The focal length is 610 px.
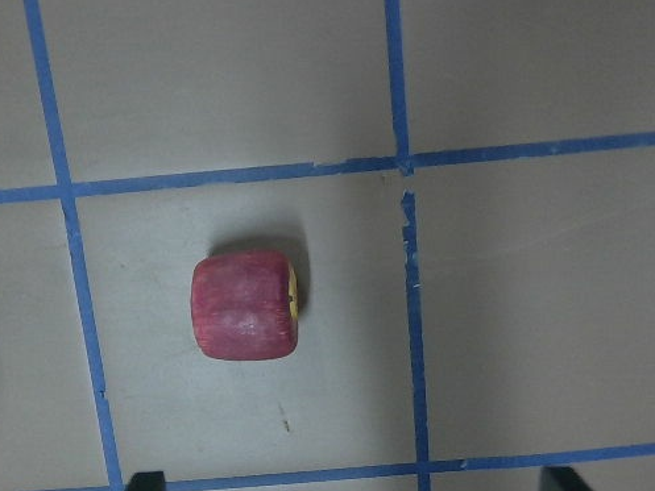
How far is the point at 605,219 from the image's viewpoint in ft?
1.467

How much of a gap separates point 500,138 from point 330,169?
0.120 m

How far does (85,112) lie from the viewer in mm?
415

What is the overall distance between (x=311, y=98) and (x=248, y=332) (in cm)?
16.5

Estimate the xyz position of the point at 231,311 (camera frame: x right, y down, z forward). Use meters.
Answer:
(-0.061, 0.042, 0.383)

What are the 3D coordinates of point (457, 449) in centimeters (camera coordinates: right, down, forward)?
(10.2, 16.0, 47.9)

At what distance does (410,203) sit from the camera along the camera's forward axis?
17.26 inches

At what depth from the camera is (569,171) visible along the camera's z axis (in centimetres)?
43.9

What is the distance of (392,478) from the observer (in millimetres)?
481

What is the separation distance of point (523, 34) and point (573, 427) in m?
0.295

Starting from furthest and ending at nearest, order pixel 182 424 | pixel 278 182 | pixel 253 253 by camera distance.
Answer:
pixel 182 424
pixel 278 182
pixel 253 253

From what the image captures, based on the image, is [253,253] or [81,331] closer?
[253,253]

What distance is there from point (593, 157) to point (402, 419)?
23.7 cm

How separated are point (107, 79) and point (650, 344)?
438 mm

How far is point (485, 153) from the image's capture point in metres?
0.434

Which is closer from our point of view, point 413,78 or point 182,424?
point 413,78

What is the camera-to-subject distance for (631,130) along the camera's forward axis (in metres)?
0.435

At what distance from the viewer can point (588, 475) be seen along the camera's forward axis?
0.489m

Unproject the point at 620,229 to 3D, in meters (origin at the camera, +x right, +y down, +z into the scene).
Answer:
(0.210, -0.011, 0.449)

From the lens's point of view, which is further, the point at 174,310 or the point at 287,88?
the point at 174,310

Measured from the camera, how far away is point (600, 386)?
473 millimetres

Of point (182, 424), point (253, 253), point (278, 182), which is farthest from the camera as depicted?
point (182, 424)

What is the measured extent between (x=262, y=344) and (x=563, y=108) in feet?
0.854
